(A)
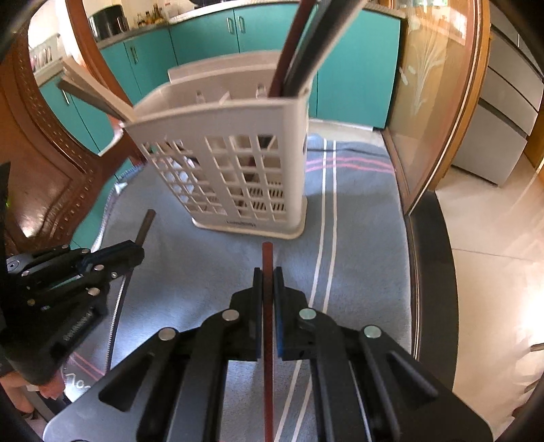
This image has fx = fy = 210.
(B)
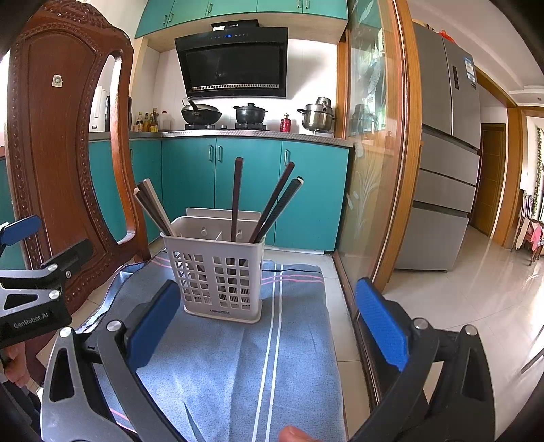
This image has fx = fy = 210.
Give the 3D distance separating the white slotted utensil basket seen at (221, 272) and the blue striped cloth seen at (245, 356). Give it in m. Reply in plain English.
Straight line: 0.126 meters.
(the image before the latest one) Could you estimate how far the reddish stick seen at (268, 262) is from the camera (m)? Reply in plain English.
About 0.122 meters.
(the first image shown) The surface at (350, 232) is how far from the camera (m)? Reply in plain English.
Depth: 0.202 meters.
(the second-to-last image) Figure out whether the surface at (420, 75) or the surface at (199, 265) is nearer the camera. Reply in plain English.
That would be the surface at (199, 265).
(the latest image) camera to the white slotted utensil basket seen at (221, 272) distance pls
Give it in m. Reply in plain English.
0.281 meters or so.
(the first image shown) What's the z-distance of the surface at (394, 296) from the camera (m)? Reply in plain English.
Estimated at 0.148 meters.
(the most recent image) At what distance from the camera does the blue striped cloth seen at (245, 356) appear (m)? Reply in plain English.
I'd estimate 0.243 meters.
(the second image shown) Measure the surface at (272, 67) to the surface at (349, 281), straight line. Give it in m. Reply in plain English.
Roughly 1.615 meters.
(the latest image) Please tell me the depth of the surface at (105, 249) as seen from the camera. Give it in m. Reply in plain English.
Roughly 0.291 meters from the viewpoint.
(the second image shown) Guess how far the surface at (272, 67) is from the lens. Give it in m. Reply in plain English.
Its depth is about 1.320 meters.
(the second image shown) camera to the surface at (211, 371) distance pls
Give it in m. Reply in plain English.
The depth is 0.217 meters.
